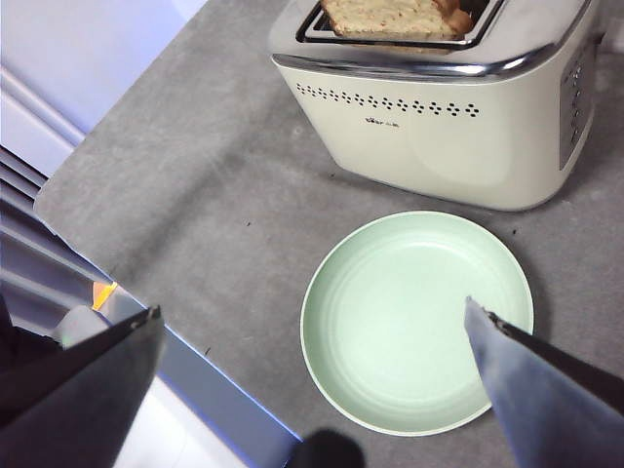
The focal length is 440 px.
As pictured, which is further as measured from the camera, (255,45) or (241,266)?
(255,45)

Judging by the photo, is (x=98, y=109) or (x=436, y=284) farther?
(x=98, y=109)

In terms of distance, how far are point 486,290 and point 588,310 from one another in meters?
0.076

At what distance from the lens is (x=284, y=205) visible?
1.750 feet

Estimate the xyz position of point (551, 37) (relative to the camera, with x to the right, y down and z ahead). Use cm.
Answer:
(14.1, -11.9, 26.8)

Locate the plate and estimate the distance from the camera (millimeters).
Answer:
[418,323], 391 millimeters

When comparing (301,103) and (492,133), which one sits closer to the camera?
(492,133)

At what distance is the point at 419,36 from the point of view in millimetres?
313

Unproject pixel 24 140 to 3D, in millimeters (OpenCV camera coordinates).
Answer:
(-838, -261, 1254)

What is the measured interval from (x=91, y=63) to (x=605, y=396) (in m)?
1.474

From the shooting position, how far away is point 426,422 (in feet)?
1.146

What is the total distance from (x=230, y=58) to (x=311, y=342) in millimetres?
559

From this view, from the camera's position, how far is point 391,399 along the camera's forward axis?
369mm

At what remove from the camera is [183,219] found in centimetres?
59.5

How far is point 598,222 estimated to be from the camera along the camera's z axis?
1.222 feet

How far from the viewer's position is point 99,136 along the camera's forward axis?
807 mm

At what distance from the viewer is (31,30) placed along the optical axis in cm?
114.1

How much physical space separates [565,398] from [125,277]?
58.1 cm
